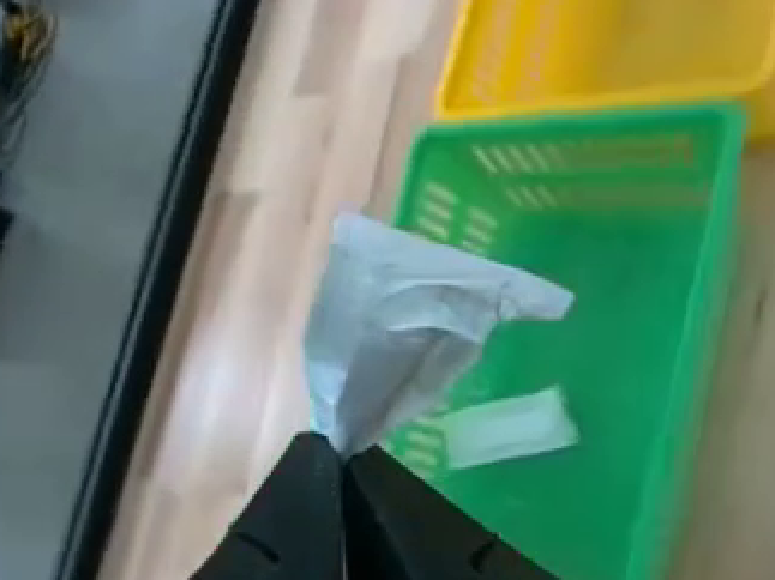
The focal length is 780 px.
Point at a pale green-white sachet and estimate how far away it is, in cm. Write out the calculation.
Location: (512, 430)
Edges: (447, 444), (568, 415)
Span in pixels = √((568 − 447)² + (444 − 415)²) = 124 px
Physical span ≈ 4.8 cm
Distance from the camera = focal length × physical span ÷ span in pixels = 780 × 4.8 ÷ 124 = 30.2 cm
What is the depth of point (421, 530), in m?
0.08
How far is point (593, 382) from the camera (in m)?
0.28
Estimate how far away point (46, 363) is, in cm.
225.3
